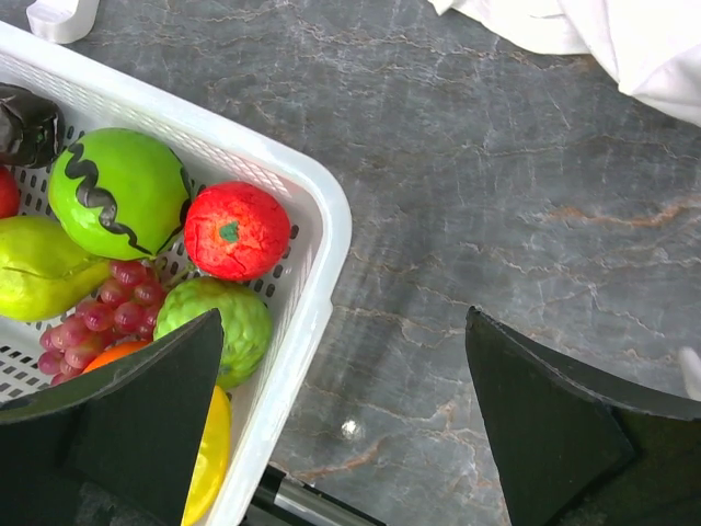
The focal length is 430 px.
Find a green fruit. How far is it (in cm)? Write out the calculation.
Location: (117, 185)
Edge pixels: (100, 254), (137, 133)
Apparent span = √((137 − 100)² + (254 − 133)²) = 127 px
Physical span ≈ 7.7 cm
Distance from the camera = focal length × physical span ÷ apparent span = 430 × 7.7 ÷ 127 = 26.1 cm
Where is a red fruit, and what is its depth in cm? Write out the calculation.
Location: (237, 225)
Edge pixels: (189, 208), (282, 255)
Apparent span = √((282 − 189)² + (255 − 208)²) = 104 px
Physical span ≈ 6.1 cm
Distance from the camera = focal length × physical span ÷ apparent span = 430 × 6.1 ÷ 104 = 25.2 cm
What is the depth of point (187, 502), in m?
0.239
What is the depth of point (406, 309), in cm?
31.2
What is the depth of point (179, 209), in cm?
26.7
